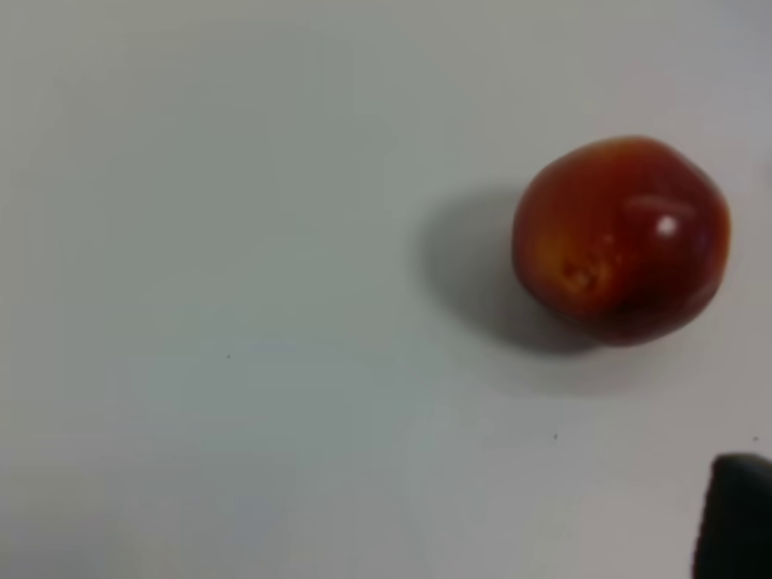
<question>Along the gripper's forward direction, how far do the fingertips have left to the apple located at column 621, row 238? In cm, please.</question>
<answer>About 18.7 cm.</answer>
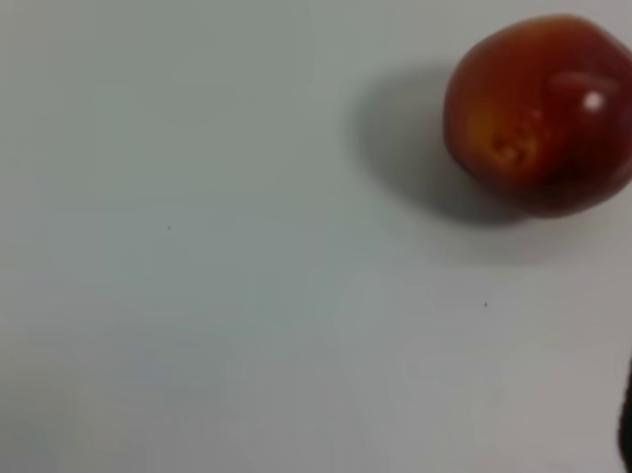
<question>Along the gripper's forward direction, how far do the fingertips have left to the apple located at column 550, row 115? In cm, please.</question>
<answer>About 18.7 cm.</answer>
